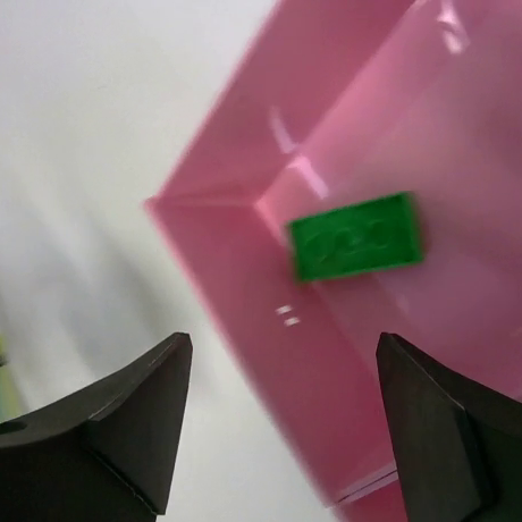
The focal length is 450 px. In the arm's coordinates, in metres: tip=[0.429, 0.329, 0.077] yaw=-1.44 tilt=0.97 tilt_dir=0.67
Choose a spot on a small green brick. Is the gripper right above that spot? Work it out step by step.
Small green brick: at (372, 235)
Spot straight below the gripper: (387, 312)
Offset right in the picture ~ 0.000 m
Offset up in the picture ~ 0.036 m
Picture right, in the arm's axes = (cos(yaw), sin(yaw)) = (cos(-1.44), sin(-1.44)) = (0.130, -0.991)
Picture up, in the arm's axes = (-sin(yaw), cos(yaw)) = (0.991, 0.130)
Move = offset right * picture right + offset up * picture up = 0.000 * (0.130, -0.991) + 0.036 * (0.991, 0.130) = (0.036, 0.005) m
Goal = tip + move = (0.429, 0.329) + (0.036, 0.005) = (0.465, 0.334) m
Distance to move = sqrt(0.036**2 + 0.005**2) = 0.036 m
Lined up (within 0.02 m)? 0.036 >= 0.02, so no
